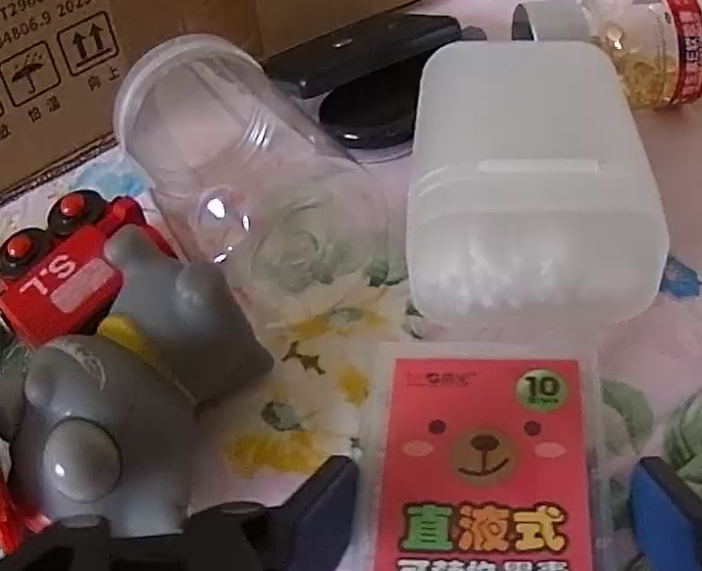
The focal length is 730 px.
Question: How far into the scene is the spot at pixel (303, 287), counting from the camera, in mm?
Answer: 214

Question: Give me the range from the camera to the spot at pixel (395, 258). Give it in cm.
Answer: 21.7

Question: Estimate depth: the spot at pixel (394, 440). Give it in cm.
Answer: 16.3

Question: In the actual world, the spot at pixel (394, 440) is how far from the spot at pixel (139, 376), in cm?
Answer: 5.9

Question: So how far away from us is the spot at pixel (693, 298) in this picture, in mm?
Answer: 190

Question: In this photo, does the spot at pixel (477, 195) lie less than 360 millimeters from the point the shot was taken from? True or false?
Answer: True

